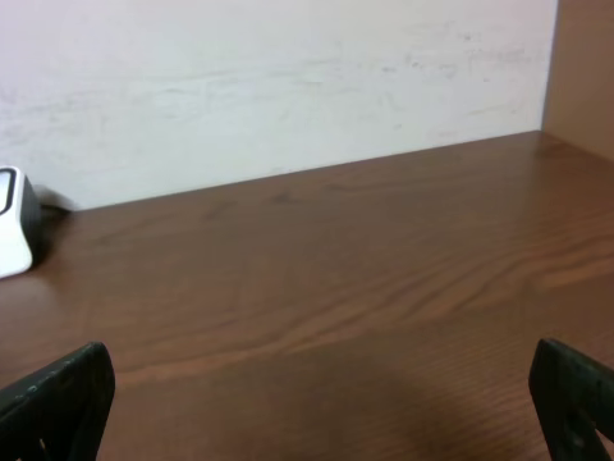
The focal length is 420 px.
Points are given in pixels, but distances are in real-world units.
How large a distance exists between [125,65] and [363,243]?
0.36 m

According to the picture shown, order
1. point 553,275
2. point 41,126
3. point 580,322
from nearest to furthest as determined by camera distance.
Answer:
point 580,322, point 553,275, point 41,126

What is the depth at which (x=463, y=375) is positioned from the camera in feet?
0.92

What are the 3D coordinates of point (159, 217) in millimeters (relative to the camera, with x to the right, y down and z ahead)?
(-189, -17, 537)

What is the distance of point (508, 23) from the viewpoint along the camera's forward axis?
0.59 m

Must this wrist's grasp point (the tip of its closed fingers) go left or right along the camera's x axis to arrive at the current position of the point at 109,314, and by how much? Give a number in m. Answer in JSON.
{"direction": "left", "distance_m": 0.182}

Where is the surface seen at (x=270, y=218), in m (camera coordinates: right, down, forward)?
(-0.044, -0.015, 0.508)

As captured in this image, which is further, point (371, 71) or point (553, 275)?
point (371, 71)

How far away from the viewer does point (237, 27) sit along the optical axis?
0.52 m

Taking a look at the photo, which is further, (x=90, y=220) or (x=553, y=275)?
(x=90, y=220)

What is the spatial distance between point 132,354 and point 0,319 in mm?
158

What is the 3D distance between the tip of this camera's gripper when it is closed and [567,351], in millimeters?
53

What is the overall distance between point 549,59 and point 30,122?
2.421ft

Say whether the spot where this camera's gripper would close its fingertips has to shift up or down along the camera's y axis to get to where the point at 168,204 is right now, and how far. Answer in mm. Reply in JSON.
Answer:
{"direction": "up", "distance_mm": 70}

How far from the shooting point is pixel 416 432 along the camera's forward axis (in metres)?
0.25

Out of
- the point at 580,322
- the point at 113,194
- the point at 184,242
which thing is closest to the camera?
the point at 580,322

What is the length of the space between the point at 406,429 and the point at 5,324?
363mm

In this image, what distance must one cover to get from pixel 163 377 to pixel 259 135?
1.206ft

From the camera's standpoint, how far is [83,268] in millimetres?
453

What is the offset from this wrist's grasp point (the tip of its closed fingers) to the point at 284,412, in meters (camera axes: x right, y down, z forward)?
(-0.016, 0.085, 0.177)

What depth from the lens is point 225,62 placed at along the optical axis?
1.741 ft

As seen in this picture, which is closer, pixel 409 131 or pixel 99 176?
pixel 99 176

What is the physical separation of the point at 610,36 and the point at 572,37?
6.0 centimetres

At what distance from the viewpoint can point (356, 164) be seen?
627 mm

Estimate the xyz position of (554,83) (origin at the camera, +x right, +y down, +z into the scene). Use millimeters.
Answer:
(386, -228, 632)

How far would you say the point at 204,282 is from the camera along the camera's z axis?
40.6cm

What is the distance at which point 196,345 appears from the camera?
0.33 metres
